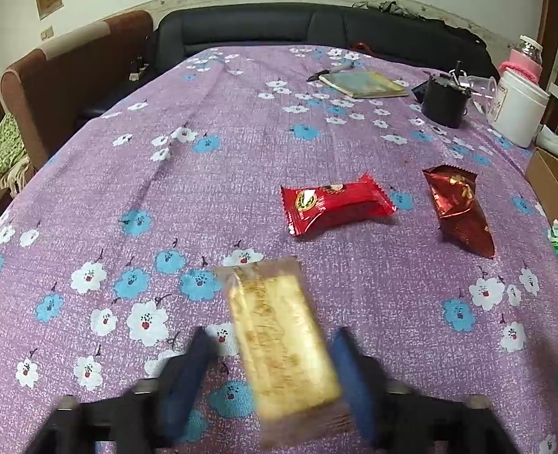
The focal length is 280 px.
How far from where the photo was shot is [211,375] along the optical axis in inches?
4.23

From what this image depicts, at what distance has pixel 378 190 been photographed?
0.563 ft

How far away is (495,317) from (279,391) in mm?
135

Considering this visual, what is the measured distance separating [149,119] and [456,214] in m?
0.296

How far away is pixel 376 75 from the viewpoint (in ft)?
1.205

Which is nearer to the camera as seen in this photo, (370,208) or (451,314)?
(451,314)

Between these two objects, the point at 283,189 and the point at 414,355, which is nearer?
the point at 414,355

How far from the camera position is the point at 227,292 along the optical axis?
0.447 feet

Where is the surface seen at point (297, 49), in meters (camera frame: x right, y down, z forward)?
(0.040, -0.362, 0.480)

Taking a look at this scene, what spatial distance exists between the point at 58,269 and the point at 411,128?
0.343 m

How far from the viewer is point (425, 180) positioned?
0.664 ft

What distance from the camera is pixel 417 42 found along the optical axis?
1.010m

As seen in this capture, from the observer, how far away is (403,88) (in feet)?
1.134

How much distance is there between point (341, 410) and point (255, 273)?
0.255 feet

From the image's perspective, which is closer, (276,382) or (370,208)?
(276,382)

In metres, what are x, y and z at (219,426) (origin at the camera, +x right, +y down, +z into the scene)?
(-0.024, 0.082, 0.092)

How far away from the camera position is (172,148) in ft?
0.730
